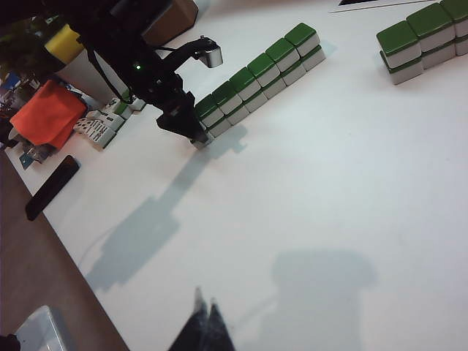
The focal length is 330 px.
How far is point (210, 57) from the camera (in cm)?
43.8
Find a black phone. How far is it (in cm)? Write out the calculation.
Pixel: (51, 186)
Edges: (26, 216), (75, 159)
Size in pixels = √((75 - 26)² + (216 - 159)²) = 75 px
Real size ≈ 16.4 cm
Depth = focal length · real size / size in pixels = 330 · 16.4 / 75 = 72.2 cm
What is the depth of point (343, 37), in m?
0.477
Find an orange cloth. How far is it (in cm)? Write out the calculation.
Pixel: (48, 113)
Edges: (29, 140), (73, 93)
Size in pixels = √((73 - 29)² + (140 - 93)²) = 64 px
Real size ≈ 16.3 cm
Depth = focal length · real size / size in pixels = 330 · 16.3 / 64 = 84.0 cm
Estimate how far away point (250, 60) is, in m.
0.588
